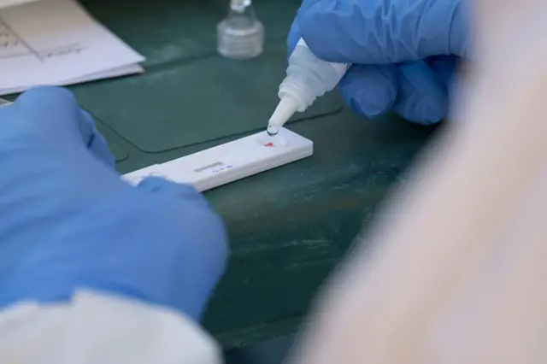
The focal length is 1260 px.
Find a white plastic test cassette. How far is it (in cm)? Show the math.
Location: (230, 160)
Edge pixels: (124, 179), (312, 143)
Apparent size = sqrt((312 - 124)**2 + (179 - 143)**2) = 191 px
Real size ~ 5.7 cm
Distance = focal length * real size / apparent size = 1260 * 5.7 / 191 = 37.6 cm
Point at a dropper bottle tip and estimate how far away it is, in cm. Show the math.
Location: (281, 114)
Edge pixels: (268, 134), (292, 97)
Apparent size = sqrt((292 - 268)**2 + (134 - 97)**2) = 44 px
Real size ~ 1.4 cm
Distance = focal length * real size / apparent size = 1260 * 1.4 / 44 = 40.1 cm
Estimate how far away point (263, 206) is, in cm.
35.7
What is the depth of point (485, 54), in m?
0.22
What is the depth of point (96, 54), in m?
0.45
